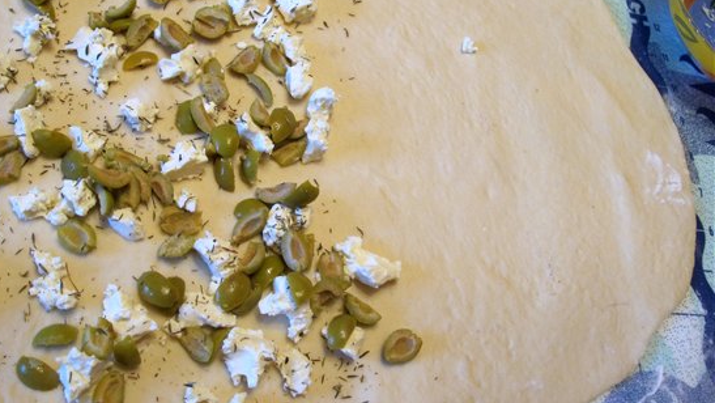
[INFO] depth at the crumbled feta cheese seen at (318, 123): 55.9 centimetres
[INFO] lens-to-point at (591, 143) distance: 61.7 centimetres
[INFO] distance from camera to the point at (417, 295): 54.9 centimetres
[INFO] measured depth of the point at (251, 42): 59.4 centimetres
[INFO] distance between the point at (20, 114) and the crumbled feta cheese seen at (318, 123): 15.0 centimetres
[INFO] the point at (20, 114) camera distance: 53.6 centimetres
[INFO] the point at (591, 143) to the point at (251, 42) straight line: 20.2 centimetres
